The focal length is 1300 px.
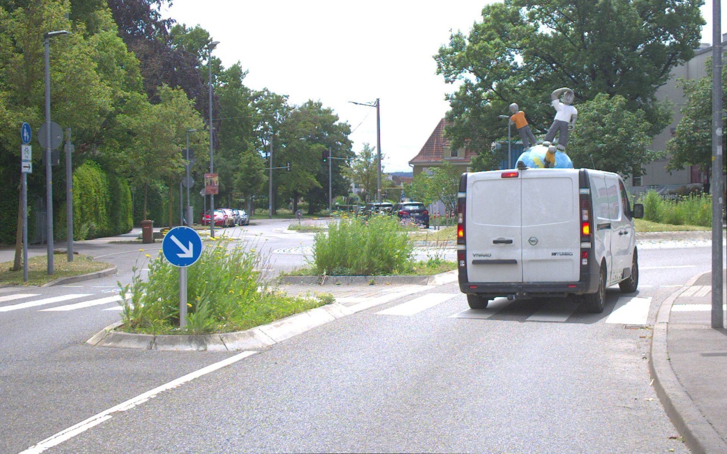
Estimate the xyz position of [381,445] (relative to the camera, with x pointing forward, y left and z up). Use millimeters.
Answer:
(8200, -126, -1399)

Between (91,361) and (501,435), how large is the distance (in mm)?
4771

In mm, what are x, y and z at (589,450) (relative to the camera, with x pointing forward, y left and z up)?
(8062, -1420, -1406)

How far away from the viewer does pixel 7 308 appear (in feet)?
64.0

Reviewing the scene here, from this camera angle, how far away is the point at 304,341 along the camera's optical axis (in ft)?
44.9

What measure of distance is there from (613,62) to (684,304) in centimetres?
5758

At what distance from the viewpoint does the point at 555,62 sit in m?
75.7

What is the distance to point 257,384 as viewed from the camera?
34.9ft

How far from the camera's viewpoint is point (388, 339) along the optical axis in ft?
46.4

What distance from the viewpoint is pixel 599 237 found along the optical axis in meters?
16.5

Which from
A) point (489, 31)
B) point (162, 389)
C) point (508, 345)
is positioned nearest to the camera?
point (162, 389)

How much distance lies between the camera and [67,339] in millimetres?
14154

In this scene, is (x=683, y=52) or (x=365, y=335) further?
(x=683, y=52)

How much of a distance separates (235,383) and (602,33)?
6779 centimetres

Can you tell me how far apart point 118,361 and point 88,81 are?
17.3 metres

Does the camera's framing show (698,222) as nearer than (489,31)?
Yes

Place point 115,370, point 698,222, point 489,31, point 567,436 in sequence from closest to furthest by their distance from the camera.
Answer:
point 567,436
point 115,370
point 698,222
point 489,31

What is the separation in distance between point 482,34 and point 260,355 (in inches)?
2670

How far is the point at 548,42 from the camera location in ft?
245

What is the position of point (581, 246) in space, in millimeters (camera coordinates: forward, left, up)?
(16482, -2804, -297)

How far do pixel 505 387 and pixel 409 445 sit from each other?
2.82 meters

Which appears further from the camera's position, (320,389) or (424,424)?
(320,389)

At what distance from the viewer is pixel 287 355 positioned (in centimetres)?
1256
